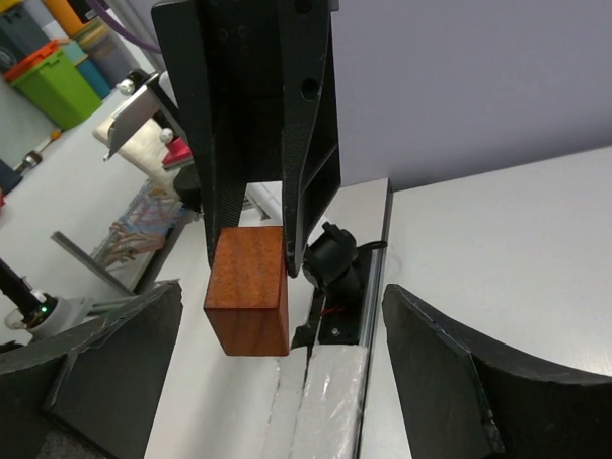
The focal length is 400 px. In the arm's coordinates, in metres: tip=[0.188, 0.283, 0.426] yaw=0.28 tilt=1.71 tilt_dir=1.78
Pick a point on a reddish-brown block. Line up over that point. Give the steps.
Reddish-brown block: pixel (245, 301)
Where the gripper would land: (284, 294)
Error right in the picture ≈ -0.015 m
Error up in the picture ≈ -0.001 m
Picture right, in the arm's axes = (cos(yaw), sin(yaw)) = (cos(0.28), sin(0.28)) = (0.961, 0.276)
Picture up, in the arm's axes = (-sin(yaw), cos(yaw)) = (-0.276, 0.961)
Move = error right * picture right + error up * picture up = -0.015 * (0.961, 0.276) + (-0.001) * (-0.276, 0.961) = (-0.014, -0.005) m
Target = tip + move = (0.188, 0.283) + (-0.014, -0.005) = (0.174, 0.278) m
Distance to move = sqrt((-0.014)^2 + (-0.005)^2) = 0.015 m
Lined up before moving (within 0.02 m)? 0.015 < 0.02, so yes
